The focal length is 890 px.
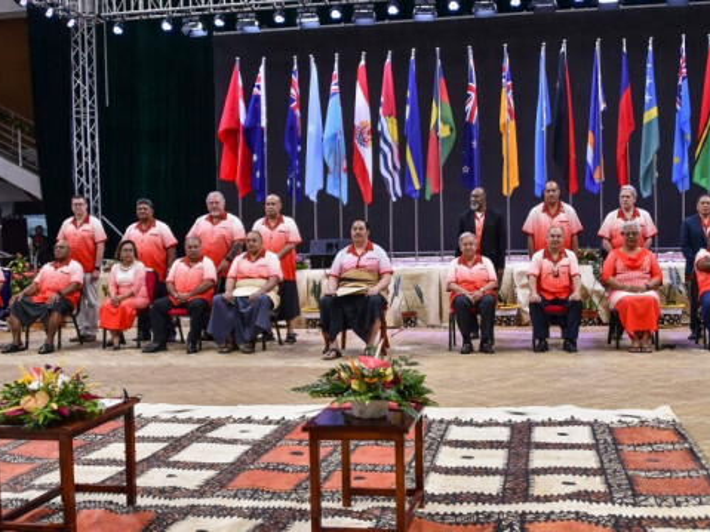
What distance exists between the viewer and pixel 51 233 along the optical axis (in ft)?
50.8

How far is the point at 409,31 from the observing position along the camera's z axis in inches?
525

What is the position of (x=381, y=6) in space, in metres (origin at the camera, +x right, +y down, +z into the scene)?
(0.41, -4.02, 13.72)

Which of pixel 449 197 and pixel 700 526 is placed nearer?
pixel 700 526

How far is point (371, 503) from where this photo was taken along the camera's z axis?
11.9 ft

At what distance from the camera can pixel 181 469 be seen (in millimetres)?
4159

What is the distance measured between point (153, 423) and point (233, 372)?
2188mm

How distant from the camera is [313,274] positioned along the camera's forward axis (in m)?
10.4

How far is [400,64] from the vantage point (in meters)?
13.4

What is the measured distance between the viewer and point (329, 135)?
37.0 feet

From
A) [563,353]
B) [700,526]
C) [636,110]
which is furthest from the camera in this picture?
[636,110]

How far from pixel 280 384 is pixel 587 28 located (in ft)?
27.5

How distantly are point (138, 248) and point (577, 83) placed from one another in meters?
6.93

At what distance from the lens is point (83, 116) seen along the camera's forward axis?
13705 mm

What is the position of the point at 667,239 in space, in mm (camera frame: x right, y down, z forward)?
(4455, -380, 12417)

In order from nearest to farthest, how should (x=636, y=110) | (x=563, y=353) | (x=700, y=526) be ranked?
(x=700, y=526)
(x=563, y=353)
(x=636, y=110)

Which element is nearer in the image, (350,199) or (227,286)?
(227,286)

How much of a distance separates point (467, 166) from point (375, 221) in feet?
9.69

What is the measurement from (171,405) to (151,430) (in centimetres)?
78

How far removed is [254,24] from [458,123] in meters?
3.48

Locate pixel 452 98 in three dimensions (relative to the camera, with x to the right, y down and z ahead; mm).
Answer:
(1467, -2512, 13237)

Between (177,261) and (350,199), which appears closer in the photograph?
(177,261)

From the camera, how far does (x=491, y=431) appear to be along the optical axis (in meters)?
4.76
